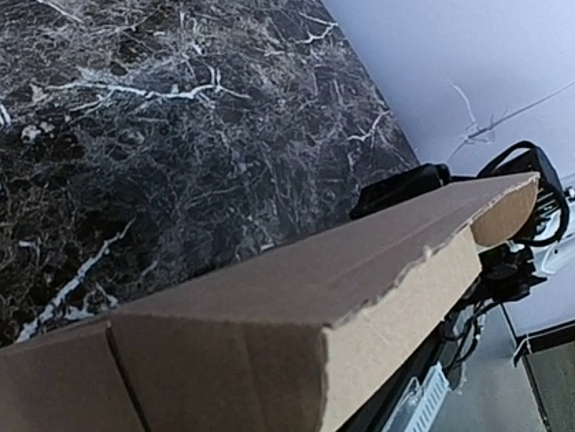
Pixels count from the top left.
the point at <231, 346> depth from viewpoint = 0.084 m
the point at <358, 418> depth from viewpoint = 0.427 m
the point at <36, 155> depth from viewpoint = 0.287 m
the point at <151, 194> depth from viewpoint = 0.351 m
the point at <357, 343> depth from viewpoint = 0.174 m
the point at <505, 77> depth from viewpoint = 0.722 m
